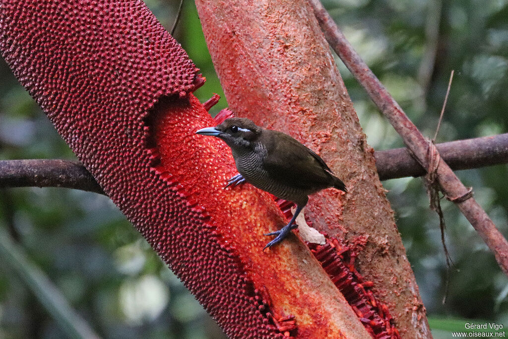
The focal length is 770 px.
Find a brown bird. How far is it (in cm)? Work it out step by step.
Position in the image: (275, 165)
Opposite edges: (219, 124), (346, 191)
Span in pixels = √((346 − 219)² + (191 − 124)²) = 144 px
True span ≈ 14.8 cm
Depth = focal length × true span / span in pixels = 770 × 14.8 / 144 = 79.1 cm
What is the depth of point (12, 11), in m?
0.788
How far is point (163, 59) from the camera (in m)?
0.800
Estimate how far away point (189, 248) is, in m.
0.785
